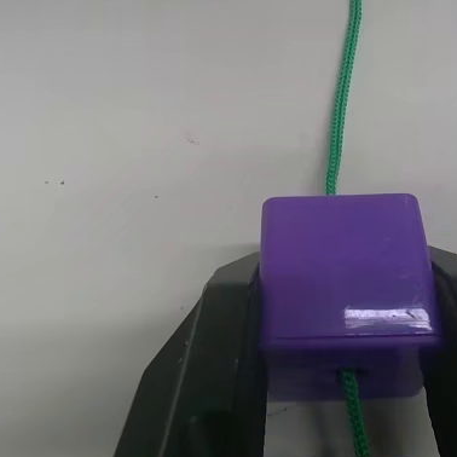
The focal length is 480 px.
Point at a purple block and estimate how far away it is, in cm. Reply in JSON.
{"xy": [348, 291], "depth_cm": 7.6}
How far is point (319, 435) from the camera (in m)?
0.09
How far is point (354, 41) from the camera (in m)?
0.13
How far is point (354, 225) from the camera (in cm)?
8.3
